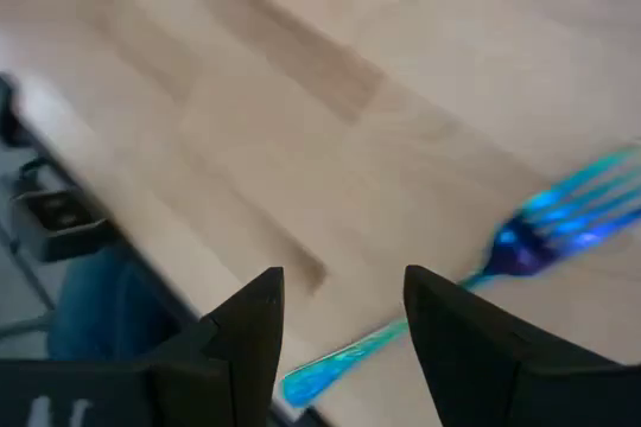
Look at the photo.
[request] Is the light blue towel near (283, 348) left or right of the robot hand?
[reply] I don't see any light blue towel in this image.
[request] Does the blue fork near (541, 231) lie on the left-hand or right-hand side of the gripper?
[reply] right
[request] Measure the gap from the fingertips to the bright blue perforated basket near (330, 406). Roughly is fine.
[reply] No bright blue perforated basket in view, so I can't say.
